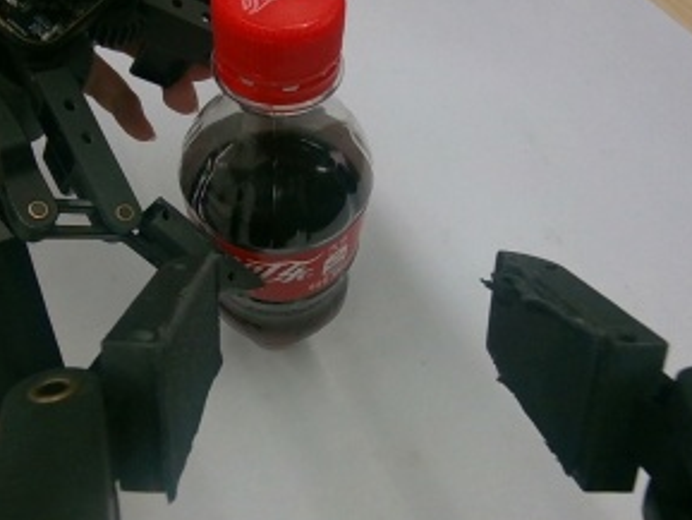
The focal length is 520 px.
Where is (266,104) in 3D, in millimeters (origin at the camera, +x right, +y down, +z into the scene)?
(-19, -37, 122)

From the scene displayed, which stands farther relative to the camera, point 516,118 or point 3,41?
point 516,118

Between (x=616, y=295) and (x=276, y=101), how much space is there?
25.3 centimetres

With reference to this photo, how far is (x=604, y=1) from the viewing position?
0.427 meters

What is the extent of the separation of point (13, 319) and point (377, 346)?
0.260 meters

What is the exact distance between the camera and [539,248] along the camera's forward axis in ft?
1.029

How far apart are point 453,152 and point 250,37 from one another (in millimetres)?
251

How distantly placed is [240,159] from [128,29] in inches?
2.40

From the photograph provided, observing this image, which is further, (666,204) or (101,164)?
(666,204)

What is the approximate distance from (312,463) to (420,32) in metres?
0.314

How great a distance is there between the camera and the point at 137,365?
0.064 m

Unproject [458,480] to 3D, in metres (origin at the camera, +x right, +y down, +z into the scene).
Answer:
(0.053, 0.104, 0.250)

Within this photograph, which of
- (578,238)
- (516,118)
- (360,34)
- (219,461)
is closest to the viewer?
(219,461)

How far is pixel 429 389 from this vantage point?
26.9 cm

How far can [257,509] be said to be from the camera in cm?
23.6

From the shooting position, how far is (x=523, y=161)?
344mm

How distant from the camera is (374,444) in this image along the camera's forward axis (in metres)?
0.254

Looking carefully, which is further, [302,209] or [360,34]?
[360,34]

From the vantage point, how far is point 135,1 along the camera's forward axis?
155 millimetres

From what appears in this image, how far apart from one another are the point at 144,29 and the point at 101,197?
6.3 centimetres

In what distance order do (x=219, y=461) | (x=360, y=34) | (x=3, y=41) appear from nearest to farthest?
(x=3, y=41) < (x=219, y=461) < (x=360, y=34)

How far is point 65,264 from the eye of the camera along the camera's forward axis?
285 millimetres

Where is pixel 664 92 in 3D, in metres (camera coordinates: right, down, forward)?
(0.224, -0.119, 0.383)
